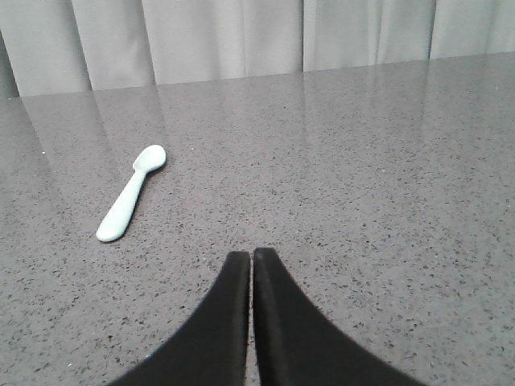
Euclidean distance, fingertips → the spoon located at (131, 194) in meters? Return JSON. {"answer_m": 0.26}
